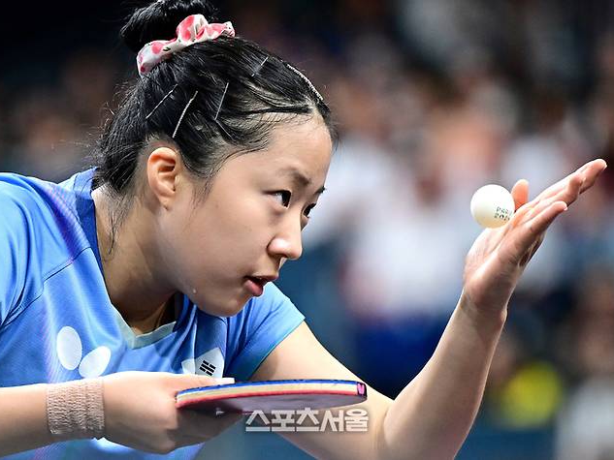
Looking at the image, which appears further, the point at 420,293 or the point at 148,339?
the point at 420,293

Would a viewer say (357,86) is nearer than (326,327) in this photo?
No

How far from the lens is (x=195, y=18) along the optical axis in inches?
185

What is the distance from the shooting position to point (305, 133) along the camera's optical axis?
4.34 metres

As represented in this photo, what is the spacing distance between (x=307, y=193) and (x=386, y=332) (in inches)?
208

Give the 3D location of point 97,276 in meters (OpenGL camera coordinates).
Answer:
(-0.43, -0.09, -4.40)

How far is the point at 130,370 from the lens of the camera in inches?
176

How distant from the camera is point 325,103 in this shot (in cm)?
460

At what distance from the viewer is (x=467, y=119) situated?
425 inches

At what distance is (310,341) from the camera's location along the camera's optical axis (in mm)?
4910

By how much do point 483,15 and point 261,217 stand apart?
824 cm

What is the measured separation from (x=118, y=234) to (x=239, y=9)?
824 centimetres

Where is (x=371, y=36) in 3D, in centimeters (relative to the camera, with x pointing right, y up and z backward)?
(36, 109, -1221)

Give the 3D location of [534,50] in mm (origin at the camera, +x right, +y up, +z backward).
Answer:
(1284, 1011, -12195)

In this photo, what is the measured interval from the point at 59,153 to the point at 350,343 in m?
2.02

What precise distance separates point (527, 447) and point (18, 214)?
4747 mm

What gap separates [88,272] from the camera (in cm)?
439

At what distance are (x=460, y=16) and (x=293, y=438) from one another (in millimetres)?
7597

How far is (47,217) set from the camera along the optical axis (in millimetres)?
4328

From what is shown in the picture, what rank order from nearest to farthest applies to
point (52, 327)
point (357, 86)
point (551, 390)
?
1. point (52, 327)
2. point (551, 390)
3. point (357, 86)

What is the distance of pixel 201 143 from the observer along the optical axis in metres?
4.31

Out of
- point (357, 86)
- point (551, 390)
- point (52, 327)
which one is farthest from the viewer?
point (357, 86)

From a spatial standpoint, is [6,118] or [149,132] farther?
[6,118]
